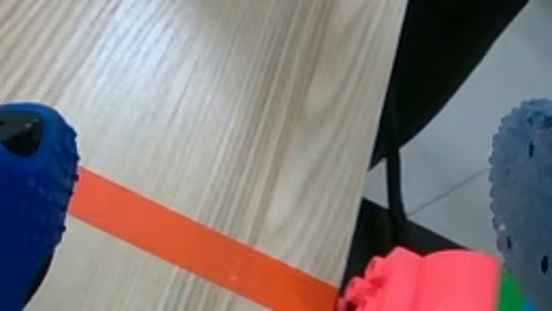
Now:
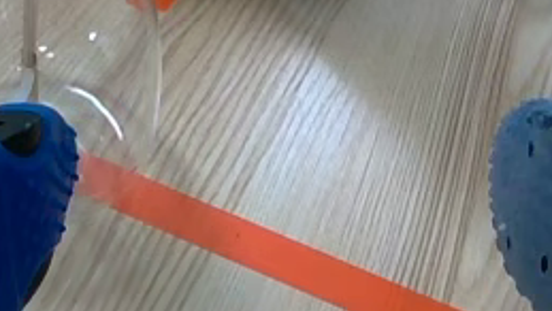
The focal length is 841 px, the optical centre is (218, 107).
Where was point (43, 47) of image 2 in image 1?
out of view
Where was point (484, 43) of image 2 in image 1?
out of view
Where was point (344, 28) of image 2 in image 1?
out of view
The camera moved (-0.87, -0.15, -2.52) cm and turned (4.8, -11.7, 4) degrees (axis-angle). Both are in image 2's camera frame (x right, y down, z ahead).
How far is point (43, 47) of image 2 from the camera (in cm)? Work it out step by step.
Same point in image 1: out of view, so can't triangulate
Depth: about 26.0 cm
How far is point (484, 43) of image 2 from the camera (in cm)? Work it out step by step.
Same point in image 1: out of view, so can't triangulate
Depth: about 42.3 cm
